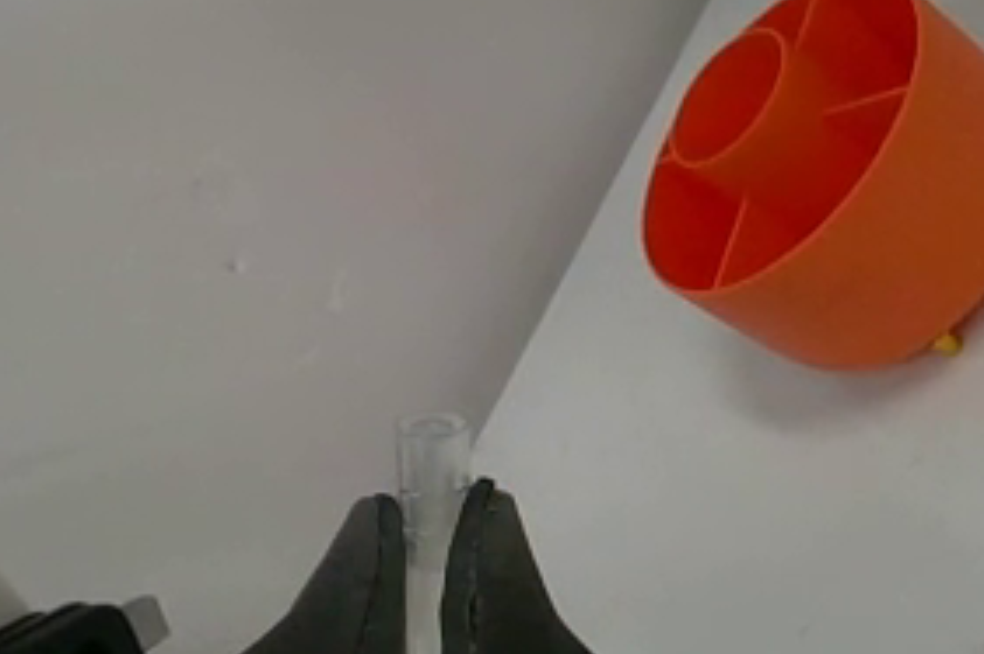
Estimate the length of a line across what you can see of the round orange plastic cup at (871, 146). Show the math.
Real span ≈ 13.7 cm
Edge pixels: (735, 328), (958, 32)
Apparent span = √((958 − 735)² + (328 − 32)²) = 371 px
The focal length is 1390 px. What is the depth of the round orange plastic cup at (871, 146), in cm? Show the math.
Depth = focal length × real span ÷ apparent span = 1390 × 13.7 ÷ 371 = 51.3 cm
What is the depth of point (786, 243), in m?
0.55
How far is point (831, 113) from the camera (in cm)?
51.3
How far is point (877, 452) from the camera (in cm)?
55.1
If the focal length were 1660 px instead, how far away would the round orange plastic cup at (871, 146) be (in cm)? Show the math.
Depth = focal length × real span ÷ apparent span = 1660 × 13.7 ÷ 371 = 61.3 cm
